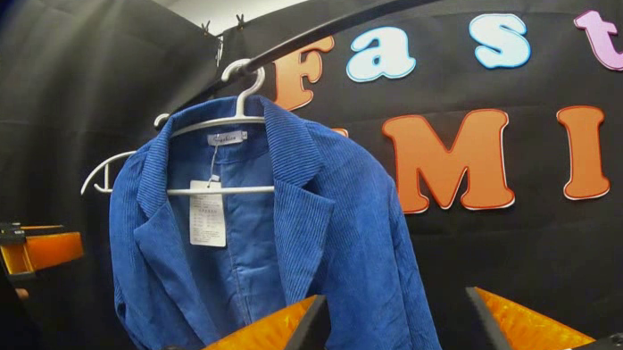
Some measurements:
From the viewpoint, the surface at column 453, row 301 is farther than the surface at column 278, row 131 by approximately 38.0 cm.
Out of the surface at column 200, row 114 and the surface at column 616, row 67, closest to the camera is the surface at column 200, row 114.
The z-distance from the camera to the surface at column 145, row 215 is 33.3 cm.
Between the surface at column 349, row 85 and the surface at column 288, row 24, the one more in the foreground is the surface at column 349, row 85.
